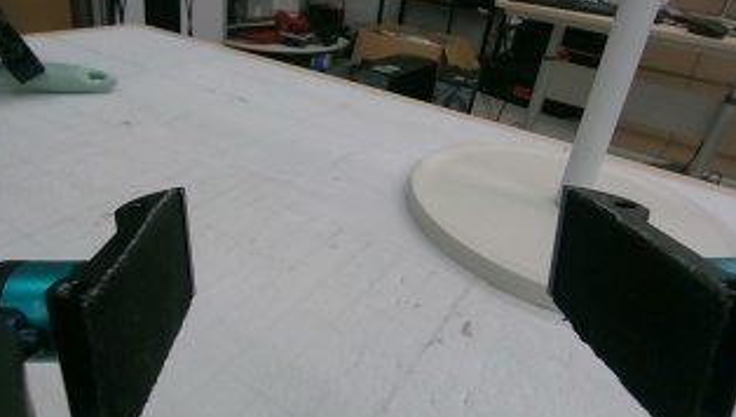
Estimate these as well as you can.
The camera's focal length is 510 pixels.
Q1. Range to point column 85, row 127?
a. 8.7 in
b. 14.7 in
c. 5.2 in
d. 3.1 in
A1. b. 14.7 in

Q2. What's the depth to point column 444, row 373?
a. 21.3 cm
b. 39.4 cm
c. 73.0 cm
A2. a. 21.3 cm

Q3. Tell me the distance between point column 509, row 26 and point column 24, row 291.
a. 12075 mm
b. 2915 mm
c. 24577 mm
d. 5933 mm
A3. b. 2915 mm

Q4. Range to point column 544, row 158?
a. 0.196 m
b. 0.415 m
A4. b. 0.415 m

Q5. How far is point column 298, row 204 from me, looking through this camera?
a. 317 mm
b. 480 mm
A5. a. 317 mm

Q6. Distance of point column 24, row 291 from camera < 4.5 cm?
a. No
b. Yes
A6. a. No

